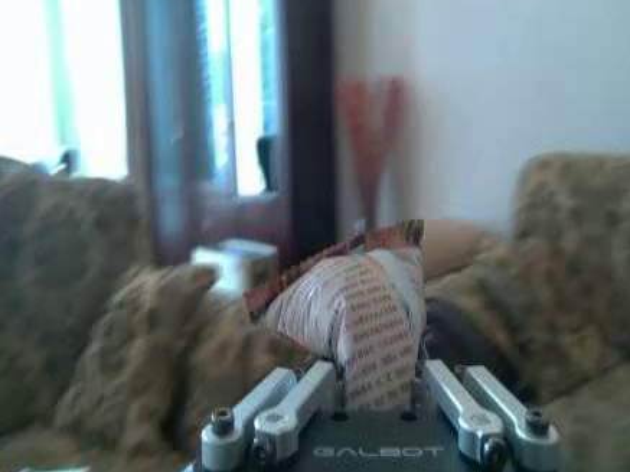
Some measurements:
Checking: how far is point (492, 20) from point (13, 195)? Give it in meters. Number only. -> 1.947
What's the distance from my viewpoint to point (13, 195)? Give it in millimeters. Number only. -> 1418
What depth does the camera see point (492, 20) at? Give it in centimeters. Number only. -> 209.1
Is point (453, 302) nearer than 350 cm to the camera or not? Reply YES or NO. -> YES.
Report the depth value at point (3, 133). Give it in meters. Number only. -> 3.182
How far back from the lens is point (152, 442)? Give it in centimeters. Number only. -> 121.0
